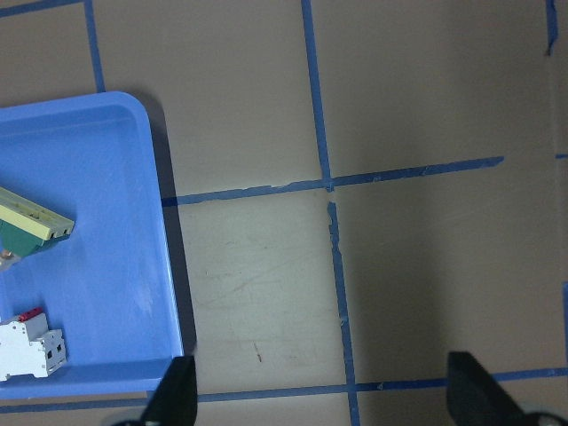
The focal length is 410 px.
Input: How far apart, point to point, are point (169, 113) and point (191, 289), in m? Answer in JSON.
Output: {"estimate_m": 0.203}
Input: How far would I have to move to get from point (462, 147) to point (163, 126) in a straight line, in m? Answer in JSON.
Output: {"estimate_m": 0.326}
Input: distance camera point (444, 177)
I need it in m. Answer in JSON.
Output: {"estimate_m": 0.440}
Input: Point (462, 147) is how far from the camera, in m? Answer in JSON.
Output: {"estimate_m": 0.436}
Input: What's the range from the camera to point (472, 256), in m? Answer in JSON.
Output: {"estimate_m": 0.446}
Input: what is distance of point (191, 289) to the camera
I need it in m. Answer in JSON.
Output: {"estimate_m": 0.479}
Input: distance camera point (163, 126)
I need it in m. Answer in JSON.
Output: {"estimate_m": 0.462}
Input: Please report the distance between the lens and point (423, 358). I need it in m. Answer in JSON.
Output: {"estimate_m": 0.463}
